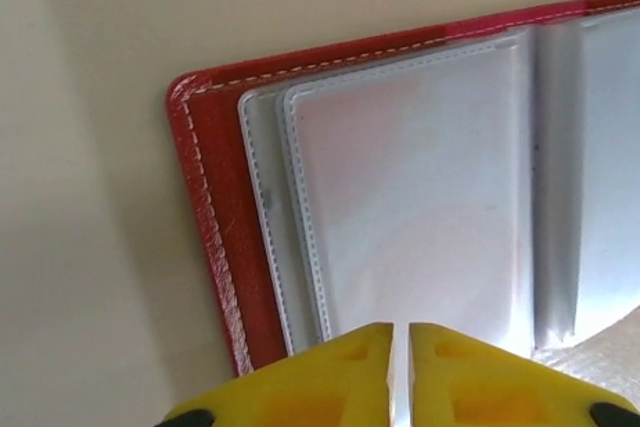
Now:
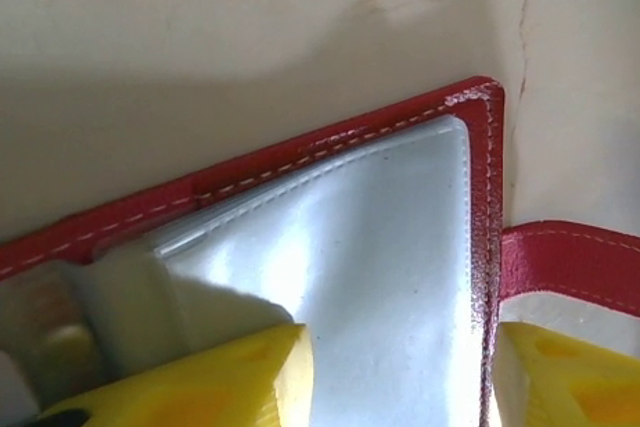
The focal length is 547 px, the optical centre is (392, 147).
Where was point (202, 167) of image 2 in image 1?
[608, 0]
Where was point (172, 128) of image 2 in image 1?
out of view
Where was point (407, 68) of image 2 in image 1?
out of view
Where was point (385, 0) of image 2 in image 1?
out of view
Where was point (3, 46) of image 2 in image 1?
out of view
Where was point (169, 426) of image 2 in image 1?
on the gripper
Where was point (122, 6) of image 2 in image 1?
out of view
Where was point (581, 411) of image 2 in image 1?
on the gripper
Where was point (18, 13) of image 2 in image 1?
out of view
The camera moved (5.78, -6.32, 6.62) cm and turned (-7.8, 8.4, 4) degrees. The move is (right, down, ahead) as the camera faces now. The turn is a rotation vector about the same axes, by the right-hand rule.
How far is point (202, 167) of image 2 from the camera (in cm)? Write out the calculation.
Match in image 1: (608, 0)
Lens distortion: small
Without the rotation = (608, 0) rotated by (7.8, -8.4, -4) degrees = (515, -87)
Parallax in x = 515 - 202 = 313 px
Pixels from centre = 515 - 392 = 123 px
Depth = (focal length × move right - pixels from centre × move ahead) / parallax = (547 × 5.78 - 123 × 6.62) / 313 = (3161.66 - 814.26) / 313 = 2347.4 / 313 = 7.5 cm
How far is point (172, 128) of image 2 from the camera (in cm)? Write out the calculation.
Match in image 1: out of view, so can't triangulate
Estimated depth ≈ 7.0 cm
